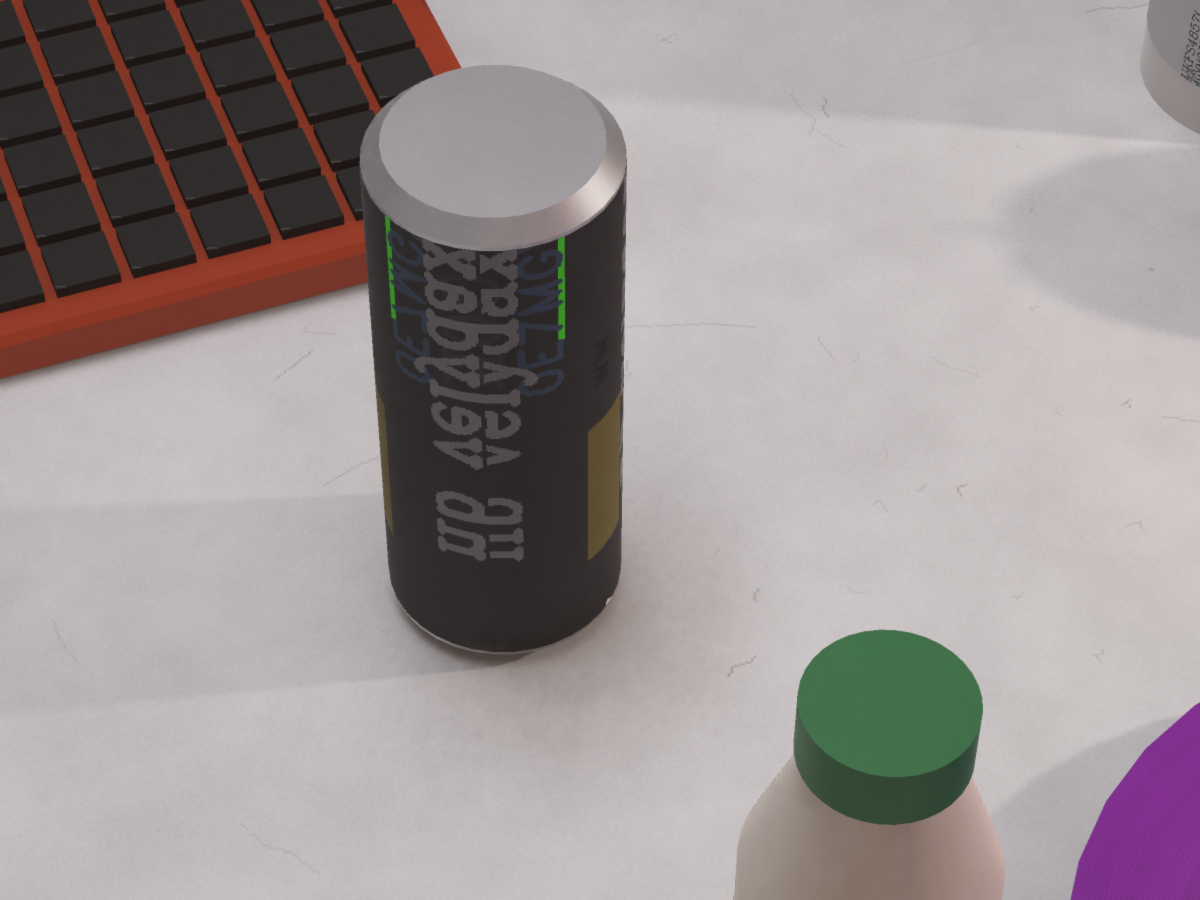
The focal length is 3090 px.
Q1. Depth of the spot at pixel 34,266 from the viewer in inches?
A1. 29.8 inches.

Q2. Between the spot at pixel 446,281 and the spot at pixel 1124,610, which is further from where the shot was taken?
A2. The spot at pixel 1124,610.

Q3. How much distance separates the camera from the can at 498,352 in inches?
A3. 24.3 inches.

